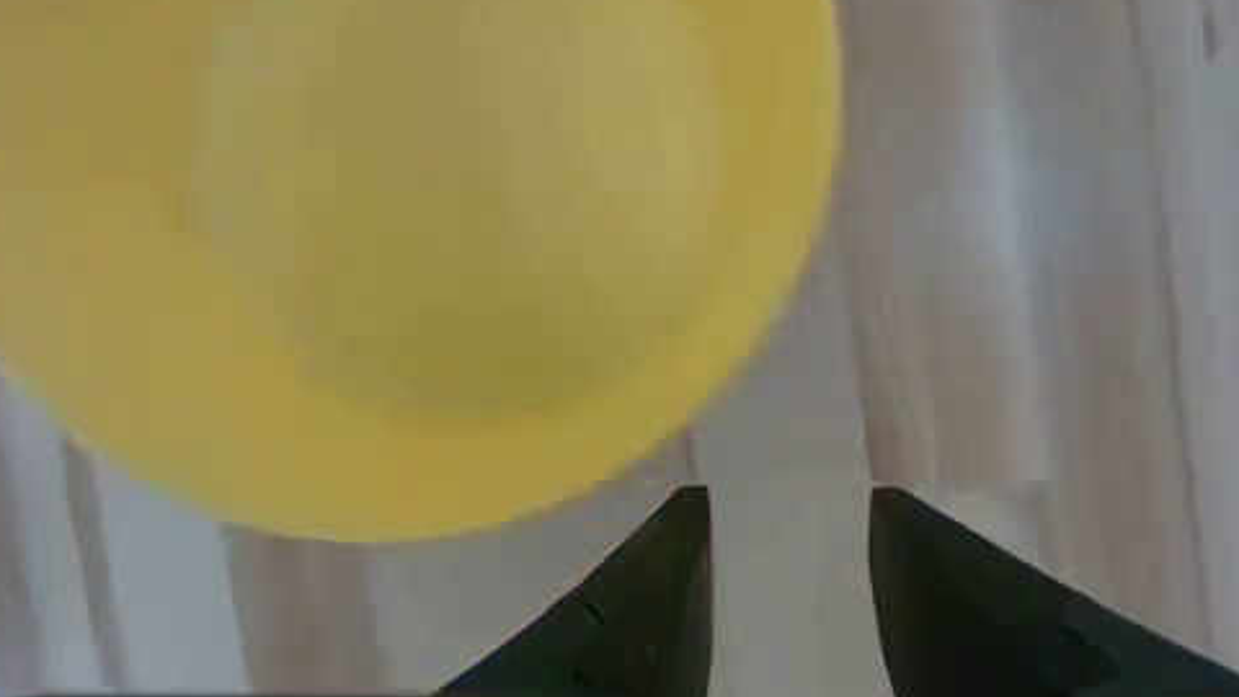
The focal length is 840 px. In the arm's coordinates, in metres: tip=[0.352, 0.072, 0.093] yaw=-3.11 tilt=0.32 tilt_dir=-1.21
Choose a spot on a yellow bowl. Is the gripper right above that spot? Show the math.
Yellow bowl: pixel (349, 225)
Going straight down, the gripper lands at: (794, 420)
Offset right in the image ≈ -0.072 m
Offset up in the image ≈ 0.039 m
Image right, in the arm's axes = (cos(yaw), sin(yaw)) = (cos(-3.11), sin(-3.11)) = (-1.000, -0.032)
Image up, in the arm's axes = (-sin(yaw), cos(yaw)) = (0.032, -1.000)
Move = offset right · image right + offset up · image up = -0.072 · (-1.000, -0.032) + 0.039 · (0.032, -1.000) = (0.073, -0.037) m
New position = tip + move = (0.352, 0.072) + (0.073, -0.037) = (0.425, 0.035) m
Distance to move = √(0.073² + (-0.037)²) = 0.082 m
Lined up (within 0.02 m)? 0.082 ≥ 0.02, so no
